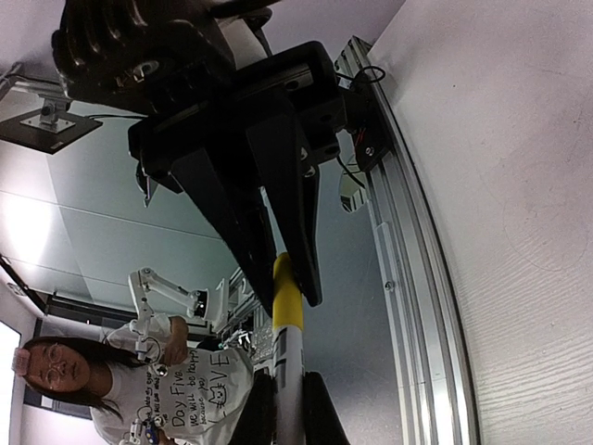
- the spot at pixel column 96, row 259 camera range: 209.1 cm
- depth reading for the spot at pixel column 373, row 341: 37.6 cm
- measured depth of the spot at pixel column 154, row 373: 85.3 cm
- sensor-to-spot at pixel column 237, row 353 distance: 99.5 cm
